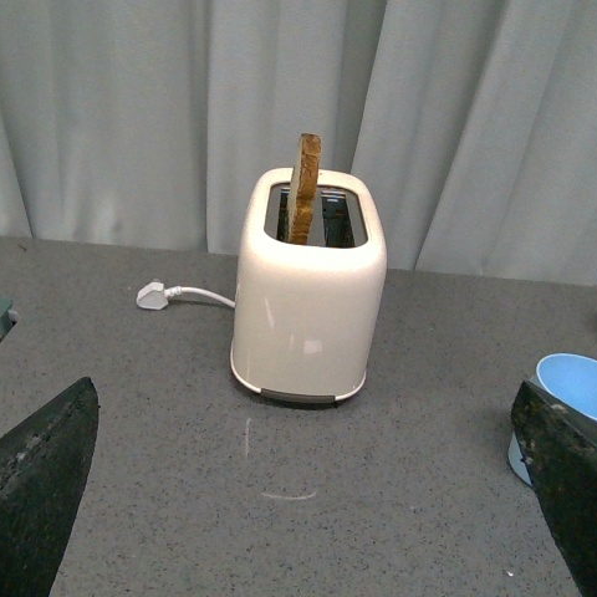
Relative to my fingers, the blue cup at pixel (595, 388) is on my right.
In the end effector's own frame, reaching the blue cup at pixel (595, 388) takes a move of 27.9 cm right, 20.3 cm down and 24.8 cm forward.
